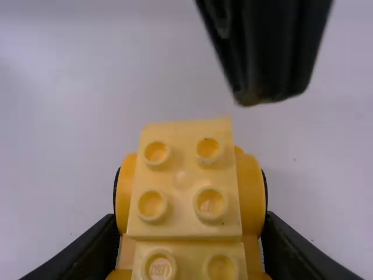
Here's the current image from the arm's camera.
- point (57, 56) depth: 180 millimetres
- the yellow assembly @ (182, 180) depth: 73 millimetres
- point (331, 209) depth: 109 millimetres
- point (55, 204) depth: 112 millimetres
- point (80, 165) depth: 124 millimetres
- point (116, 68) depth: 171 millimetres
